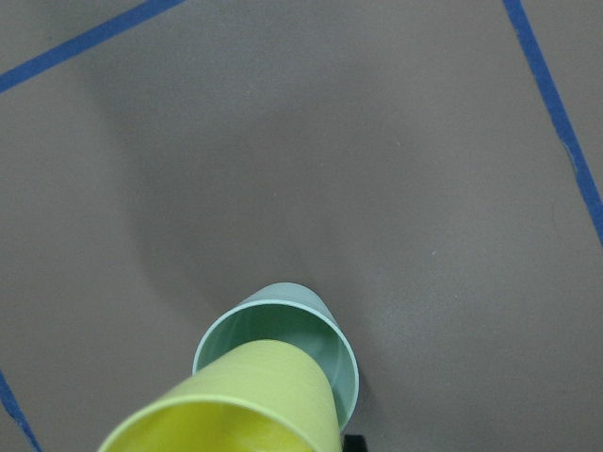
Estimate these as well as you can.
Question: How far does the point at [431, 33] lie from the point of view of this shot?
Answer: 26.7 cm

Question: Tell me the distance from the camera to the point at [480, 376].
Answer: 28.5 cm

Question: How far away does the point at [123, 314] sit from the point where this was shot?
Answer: 28.6 cm

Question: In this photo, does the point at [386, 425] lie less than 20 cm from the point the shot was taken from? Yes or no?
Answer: no

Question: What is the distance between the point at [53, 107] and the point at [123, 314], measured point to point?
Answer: 14.0 cm

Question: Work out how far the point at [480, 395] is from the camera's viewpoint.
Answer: 28.6 cm

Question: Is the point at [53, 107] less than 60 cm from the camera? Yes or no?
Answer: yes

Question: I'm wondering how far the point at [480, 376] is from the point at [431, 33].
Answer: 22.1 cm

